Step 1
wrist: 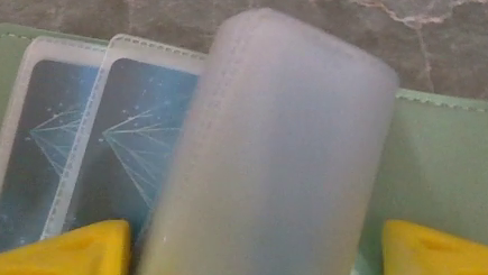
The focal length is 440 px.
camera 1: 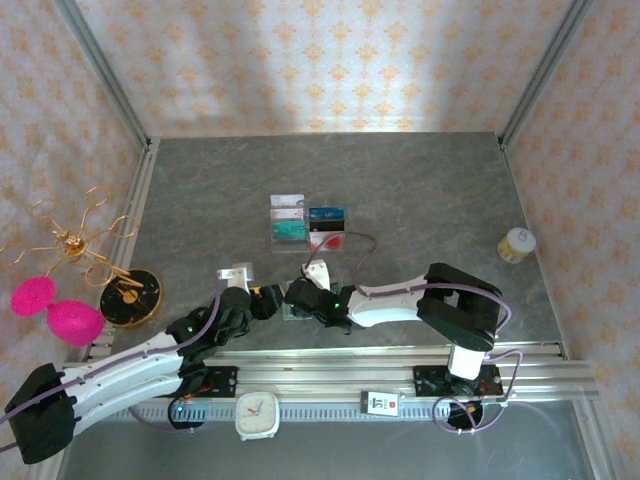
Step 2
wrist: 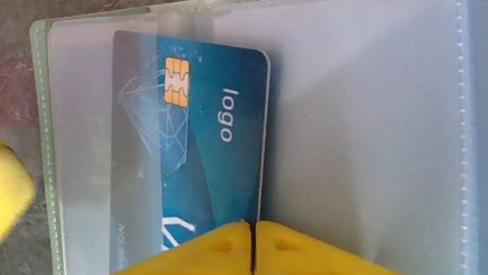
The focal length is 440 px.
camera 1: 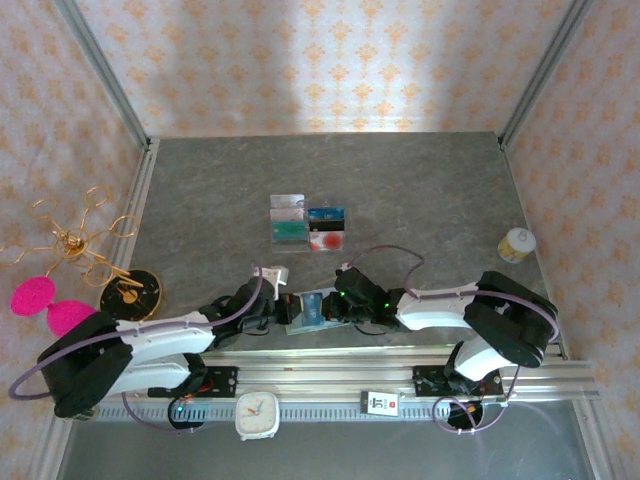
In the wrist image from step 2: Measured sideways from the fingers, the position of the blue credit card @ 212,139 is 1 cm to the left.
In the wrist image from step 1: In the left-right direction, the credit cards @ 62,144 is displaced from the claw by 5 cm to the left.
